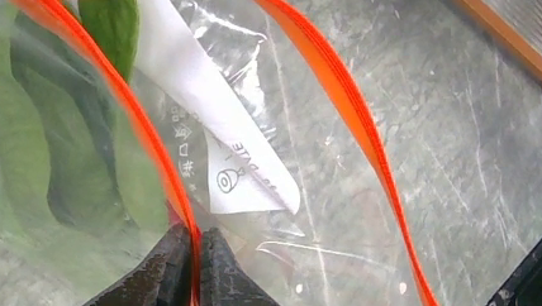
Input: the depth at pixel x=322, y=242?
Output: 45.1 cm.
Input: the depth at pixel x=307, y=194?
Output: 45.2 cm.
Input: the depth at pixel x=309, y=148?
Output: 46.4 cm.
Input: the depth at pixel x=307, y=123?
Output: 46.8 cm.
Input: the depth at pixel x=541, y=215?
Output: 60.5 cm.
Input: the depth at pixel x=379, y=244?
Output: 48.1 cm.
